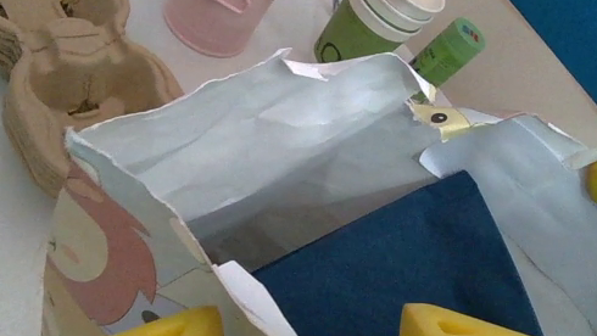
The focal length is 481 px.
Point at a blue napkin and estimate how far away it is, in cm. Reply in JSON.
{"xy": [401, 267], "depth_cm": 20.4}
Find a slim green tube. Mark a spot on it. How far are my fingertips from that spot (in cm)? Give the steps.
Where the fingertips would meet: at (310, 330), depth ~ 9.4 cm
Slim green tube: at (449, 52), depth ~ 57.0 cm
Ahead = object depth - fingertip depth = 57.0 - 9.4 = 47.6 cm
Right of the fingertips ~ 17.3 cm
Down from the fingertips ~ -15.2 cm
Total distance = sqrt(ahead**2 + right**2 + down**2) = sqrt(47.6**2 + 17.3**2 + (-15.2)**2) = 52.9 cm
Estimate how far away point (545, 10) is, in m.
0.62
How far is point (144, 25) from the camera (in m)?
0.45
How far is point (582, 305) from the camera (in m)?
0.18
